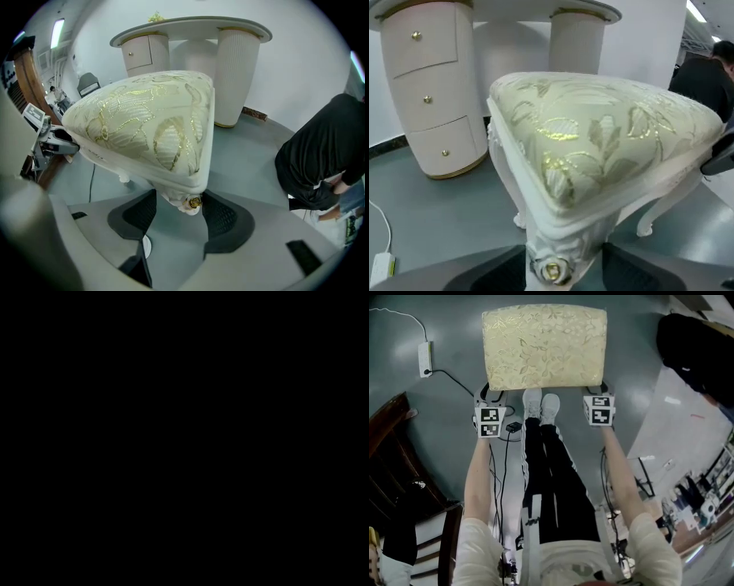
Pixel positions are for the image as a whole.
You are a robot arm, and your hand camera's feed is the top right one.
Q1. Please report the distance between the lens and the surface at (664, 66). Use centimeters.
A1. 134.0 centimeters

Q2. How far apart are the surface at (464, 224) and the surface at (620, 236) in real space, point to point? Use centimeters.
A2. 53.5 centimeters

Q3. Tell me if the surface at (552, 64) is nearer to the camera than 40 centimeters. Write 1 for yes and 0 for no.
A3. 0

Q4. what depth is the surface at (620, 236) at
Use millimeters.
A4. 368 millimeters

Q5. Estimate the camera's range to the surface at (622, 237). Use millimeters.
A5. 364 millimeters

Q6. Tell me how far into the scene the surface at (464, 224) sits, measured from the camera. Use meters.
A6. 0.421 meters

